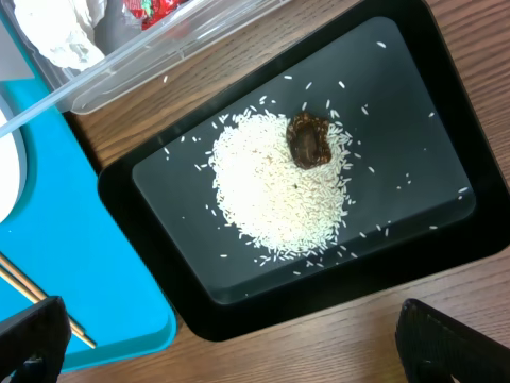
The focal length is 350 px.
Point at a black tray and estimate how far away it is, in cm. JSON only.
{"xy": [232, 297], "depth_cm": 34.2}
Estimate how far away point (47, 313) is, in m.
0.085
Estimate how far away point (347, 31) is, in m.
0.238
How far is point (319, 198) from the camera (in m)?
0.281
